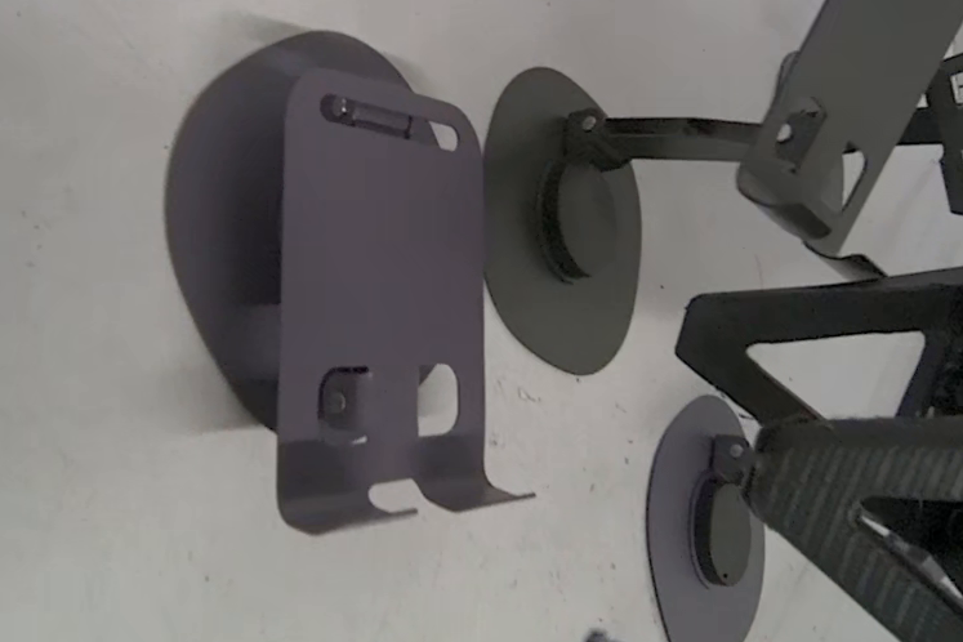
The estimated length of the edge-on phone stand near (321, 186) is 97 mm.
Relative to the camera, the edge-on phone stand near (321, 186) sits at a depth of 169 mm.
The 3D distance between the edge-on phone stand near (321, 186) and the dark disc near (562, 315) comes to 114 mm.
